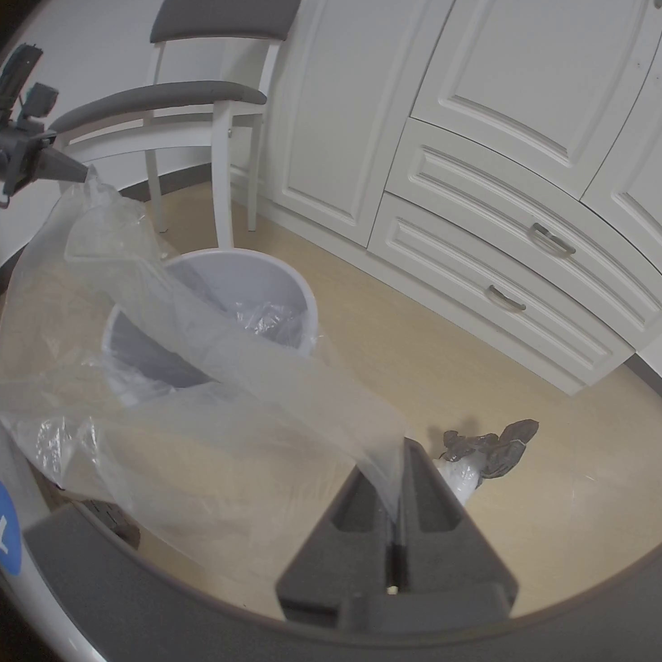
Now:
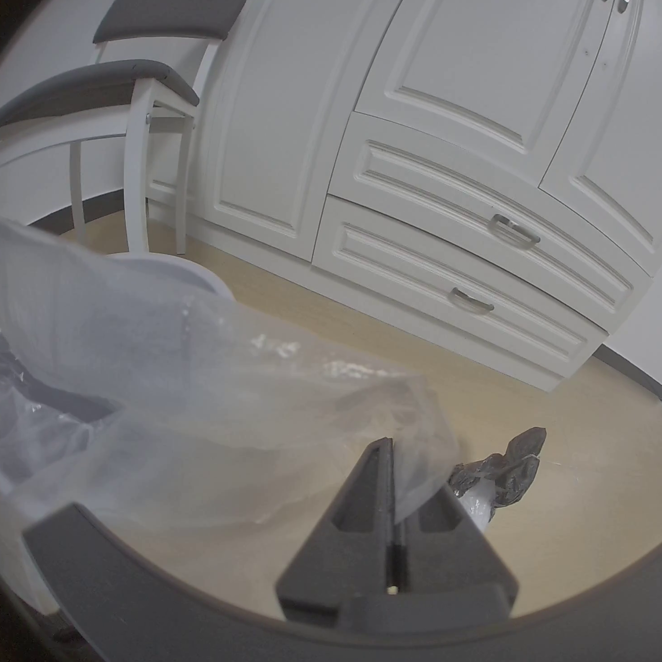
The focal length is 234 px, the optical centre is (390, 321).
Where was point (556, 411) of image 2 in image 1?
[573, 415]
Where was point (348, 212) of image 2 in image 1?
[401, 208]
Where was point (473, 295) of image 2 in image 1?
[507, 294]
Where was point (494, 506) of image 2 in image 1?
[482, 476]
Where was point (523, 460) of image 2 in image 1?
[510, 442]
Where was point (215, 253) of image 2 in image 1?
[282, 232]
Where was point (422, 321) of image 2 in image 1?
[460, 310]
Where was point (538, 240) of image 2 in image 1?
[573, 252]
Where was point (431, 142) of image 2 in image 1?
[479, 151]
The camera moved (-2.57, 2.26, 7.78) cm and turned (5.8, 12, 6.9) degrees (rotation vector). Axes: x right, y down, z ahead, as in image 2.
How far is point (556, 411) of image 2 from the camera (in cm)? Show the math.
Match in image 1: (573, 415)
Lens distortion: too large to triangulate
Depth by eye ≈ 58.3 cm
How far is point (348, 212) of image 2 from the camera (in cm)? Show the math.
Match in image 1: (401, 208)
Lens distortion: too large to triangulate
Depth by eye ≈ 48.4 cm
